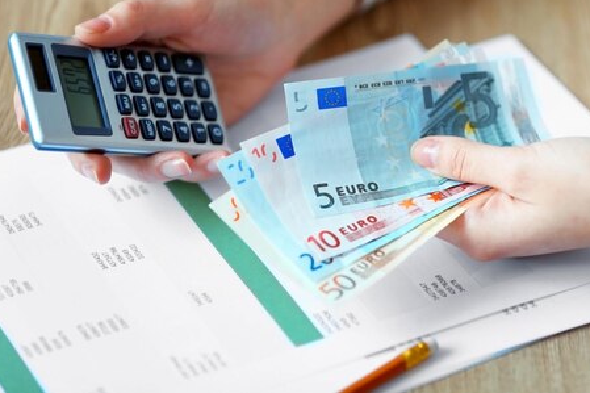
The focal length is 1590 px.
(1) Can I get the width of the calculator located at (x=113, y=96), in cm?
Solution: 5.0
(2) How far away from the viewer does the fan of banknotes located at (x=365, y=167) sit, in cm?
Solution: 73.2
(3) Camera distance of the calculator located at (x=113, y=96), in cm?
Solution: 73.3
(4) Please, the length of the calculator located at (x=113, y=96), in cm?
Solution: 9.6
